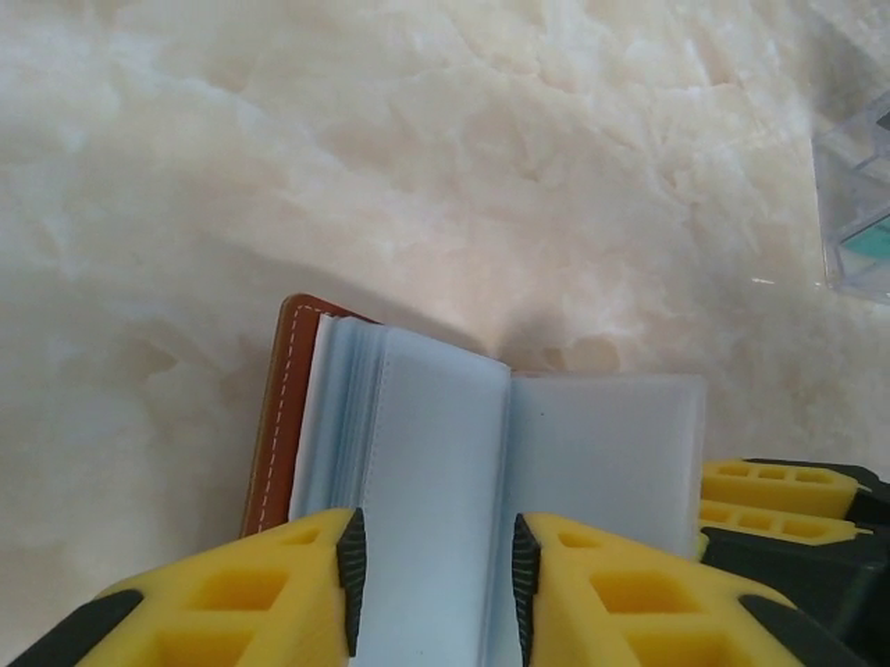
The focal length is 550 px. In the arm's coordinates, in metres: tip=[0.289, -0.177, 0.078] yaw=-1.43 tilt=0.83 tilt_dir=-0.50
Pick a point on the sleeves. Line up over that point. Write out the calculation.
Sleeves: at (597, 445)
Spot straight below the gripper: (354, 513)
Error right in the picture: about 0.066 m
Error up in the picture: about 0.015 m
Picture right, in the arm's axes = (cos(yaw), sin(yaw)) = (cos(-1.43), sin(-1.43)) = (0.140, -0.990)
Picture up, in the arm's axes = (-sin(yaw), cos(yaw)) = (0.990, 0.140)
Move = error right * picture right + error up * picture up = 0.066 * (0.140, -0.990) + 0.015 * (0.990, 0.140) = (0.024, -0.063) m
Goal = tip + move = (0.289, -0.177) + (0.024, -0.063) = (0.313, -0.240) m
Length of the move = sqrt(0.024^2 + (-0.063)^2) = 0.067 m
Lined up before moving (within 0.02 m)? 0.067 >= 0.02, so no
